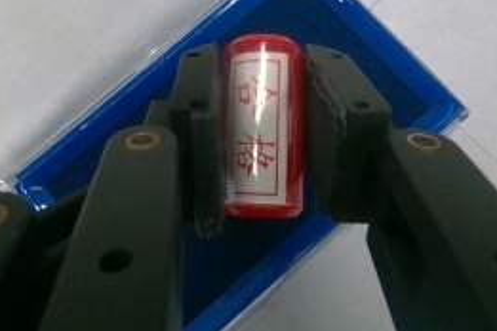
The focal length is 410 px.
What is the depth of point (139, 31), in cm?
16.4
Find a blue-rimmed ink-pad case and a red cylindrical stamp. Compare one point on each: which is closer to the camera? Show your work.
Blue-rimmed ink-pad case: at (400, 86), depth ≈ 14.0 cm
Red cylindrical stamp: at (261, 124), depth ≈ 10.3 cm
Comparison: 10.3 < 14.0
Answer: red cylindrical stamp
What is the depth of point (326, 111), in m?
0.09
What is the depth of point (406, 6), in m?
0.16
